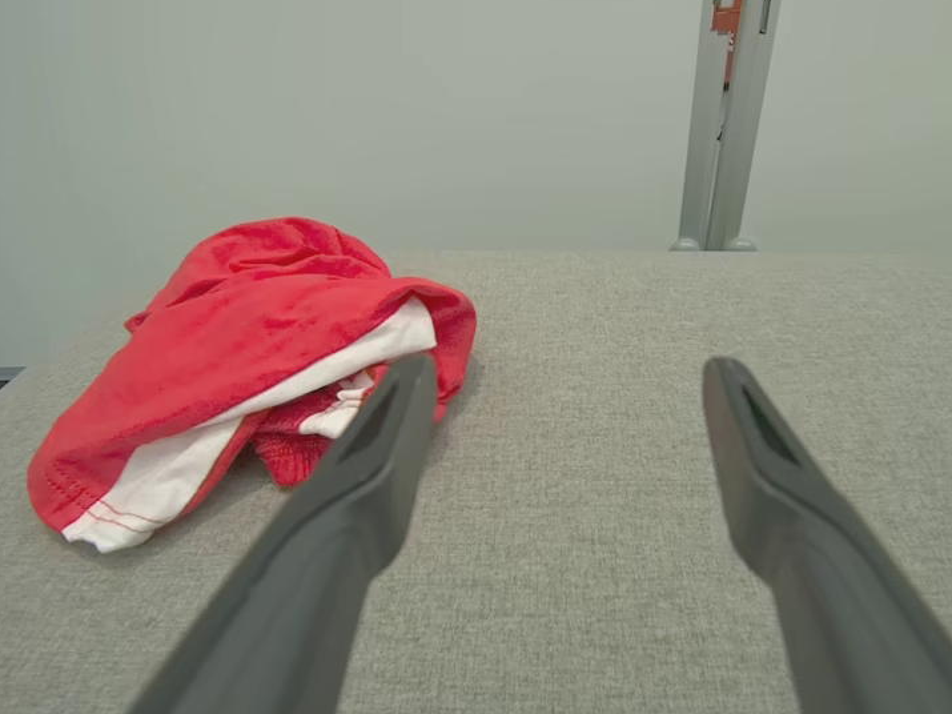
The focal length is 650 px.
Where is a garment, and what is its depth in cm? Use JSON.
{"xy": [278, 321], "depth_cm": 26.4}
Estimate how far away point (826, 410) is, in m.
0.288
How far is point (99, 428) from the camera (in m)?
0.246
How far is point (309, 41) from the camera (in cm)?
64.8
